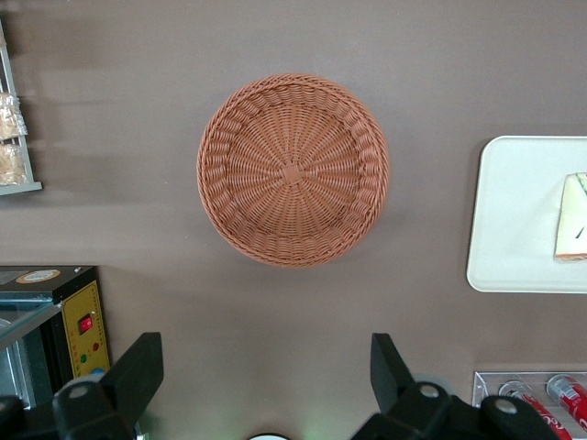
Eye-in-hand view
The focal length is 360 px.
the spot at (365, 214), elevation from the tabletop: 47mm
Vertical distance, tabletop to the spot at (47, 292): 113mm
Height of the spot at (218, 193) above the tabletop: 28mm
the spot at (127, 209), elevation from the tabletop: 0mm
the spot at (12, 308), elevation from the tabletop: 119mm
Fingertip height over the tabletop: 449mm
